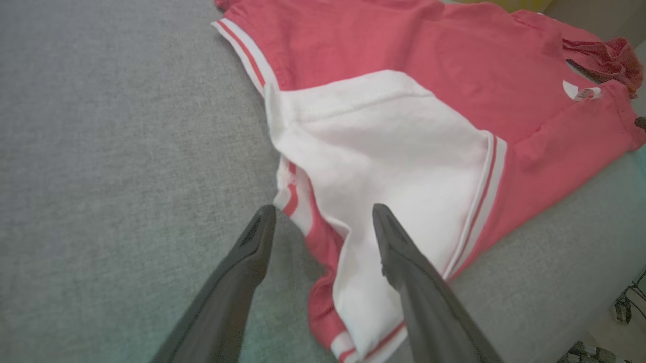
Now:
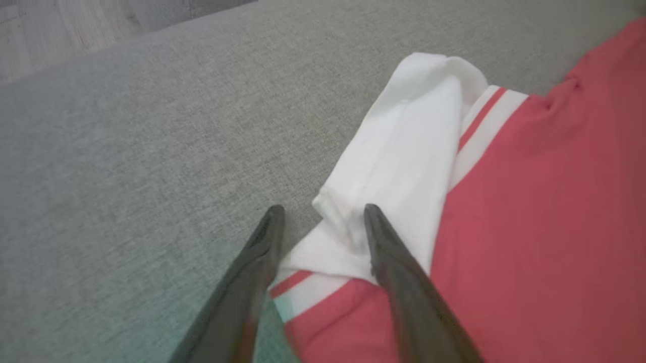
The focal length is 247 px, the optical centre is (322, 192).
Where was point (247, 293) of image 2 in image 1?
on the gripper
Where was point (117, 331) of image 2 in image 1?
out of view
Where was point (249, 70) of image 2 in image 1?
out of view
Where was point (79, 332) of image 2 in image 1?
out of view
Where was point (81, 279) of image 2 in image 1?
out of view
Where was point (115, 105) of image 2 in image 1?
out of view
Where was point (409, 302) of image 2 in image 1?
on the gripper
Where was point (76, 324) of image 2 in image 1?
out of view
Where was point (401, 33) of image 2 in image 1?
out of view
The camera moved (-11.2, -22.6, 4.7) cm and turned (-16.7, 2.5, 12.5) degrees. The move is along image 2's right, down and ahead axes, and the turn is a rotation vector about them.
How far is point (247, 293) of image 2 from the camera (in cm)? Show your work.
In image 1: it moves with the camera, so can't triangulate
Depth by eye ≈ 6.9 cm
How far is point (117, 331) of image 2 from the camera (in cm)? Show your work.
In image 1: out of view, so can't triangulate
Depth by eye ≈ 8.4 cm
